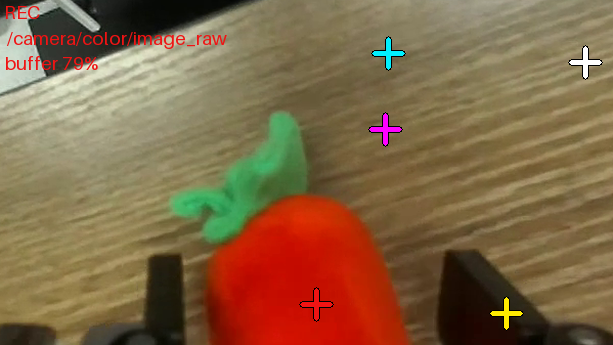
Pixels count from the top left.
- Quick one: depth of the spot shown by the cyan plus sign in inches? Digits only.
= 7.8
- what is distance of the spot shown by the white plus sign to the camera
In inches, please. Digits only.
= 7.9
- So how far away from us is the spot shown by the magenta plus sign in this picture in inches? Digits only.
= 7.8
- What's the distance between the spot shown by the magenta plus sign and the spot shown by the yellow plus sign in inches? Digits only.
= 2.7
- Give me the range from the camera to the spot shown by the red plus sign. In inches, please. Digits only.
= 5.8
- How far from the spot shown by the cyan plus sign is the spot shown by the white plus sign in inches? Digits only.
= 1.9
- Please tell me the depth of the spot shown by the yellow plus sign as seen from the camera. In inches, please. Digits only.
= 5.6
